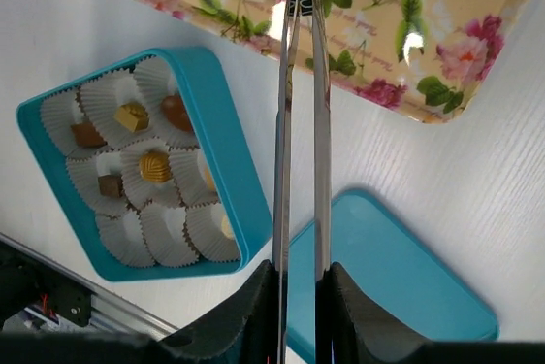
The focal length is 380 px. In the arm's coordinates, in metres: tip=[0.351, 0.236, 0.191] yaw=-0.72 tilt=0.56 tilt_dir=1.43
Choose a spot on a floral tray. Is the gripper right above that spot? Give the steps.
Floral tray: at (416, 50)
Where the gripper would land: (377, 161)
Gap right in the image ≈ 0.022 m
Gap up in the image ≈ 0.080 m
Image right, in the arm's axes = (cos(yaw), sin(yaw)) = (cos(-0.72), sin(-0.72)) = (0.752, -0.659)
Image up, in the arm's axes = (-sin(yaw), cos(yaw)) = (0.659, 0.752)
Move = gap right × image right + gap up × image up = 0.022 × (0.752, -0.659) + 0.080 × (0.659, 0.752) = (0.069, 0.046) m
Target = tip + move = (0.351, 0.236) + (0.069, 0.046) = (0.420, 0.282) m
Distance to move = √(0.069² + 0.046²) = 0.083 m
Lined up (within 0.02 m)? 0.083 ≥ 0.02, so no
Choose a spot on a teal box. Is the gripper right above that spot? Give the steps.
Teal box: at (201, 80)
Where the gripper would land: (377, 161)
Gap right in the image ≈ -0.129 m
Gap up in the image ≈ 0.059 m
Image right, in the arm's axes = (cos(yaw), sin(yaw)) = (cos(-0.72), sin(-0.72)) = (0.752, -0.659)
Image up, in the arm's axes = (-sin(yaw), cos(yaw)) = (0.659, 0.752)
Move = gap right × image right + gap up × image up = -0.129 × (0.752, -0.659) + 0.059 × (0.659, 0.752) = (-0.058, 0.129) m
Target = tip + move = (0.351, 0.236) + (-0.058, 0.129) = (0.293, 0.365) m
Distance to move = √((-0.058)² + 0.129²) = 0.141 m
Lined up (within 0.02 m)? 0.141 ≥ 0.02, so no
